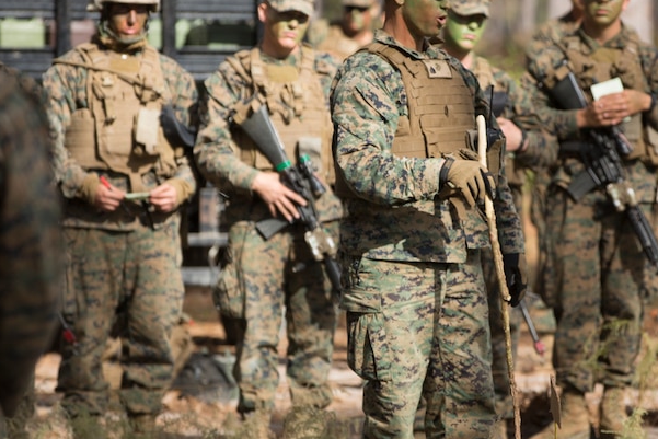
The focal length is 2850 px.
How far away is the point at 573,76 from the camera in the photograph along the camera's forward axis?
15.4m

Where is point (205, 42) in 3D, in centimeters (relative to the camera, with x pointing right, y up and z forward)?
(-99, 141, 2275)

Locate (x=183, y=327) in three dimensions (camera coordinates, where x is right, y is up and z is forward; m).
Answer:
(-0.91, -0.68, 17.86)

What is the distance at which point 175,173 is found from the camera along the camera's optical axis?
14.6 m

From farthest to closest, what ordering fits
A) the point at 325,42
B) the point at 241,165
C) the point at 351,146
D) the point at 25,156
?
the point at 325,42, the point at 241,165, the point at 351,146, the point at 25,156

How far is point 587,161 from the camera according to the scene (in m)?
15.6

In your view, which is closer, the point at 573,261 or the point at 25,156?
the point at 25,156

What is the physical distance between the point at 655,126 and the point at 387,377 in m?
5.81

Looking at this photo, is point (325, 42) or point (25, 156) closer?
point (25, 156)

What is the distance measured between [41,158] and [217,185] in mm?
8555

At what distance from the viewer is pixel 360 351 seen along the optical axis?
10504mm

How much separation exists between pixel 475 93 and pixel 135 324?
13.2 feet

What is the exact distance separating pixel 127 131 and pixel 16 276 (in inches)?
326

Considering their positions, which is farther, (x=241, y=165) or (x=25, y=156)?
(x=241, y=165)

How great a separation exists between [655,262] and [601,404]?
91cm

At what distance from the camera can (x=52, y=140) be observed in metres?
14.1

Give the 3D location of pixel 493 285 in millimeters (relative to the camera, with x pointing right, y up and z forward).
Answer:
(811, -325, 14058)

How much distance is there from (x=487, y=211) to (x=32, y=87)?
158 inches

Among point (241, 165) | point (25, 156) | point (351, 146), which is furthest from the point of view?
point (241, 165)

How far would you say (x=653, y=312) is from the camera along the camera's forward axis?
23.7 m

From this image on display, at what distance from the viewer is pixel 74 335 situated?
47.1 feet

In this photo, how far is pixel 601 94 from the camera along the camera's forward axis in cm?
1531

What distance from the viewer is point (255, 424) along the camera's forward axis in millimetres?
13766
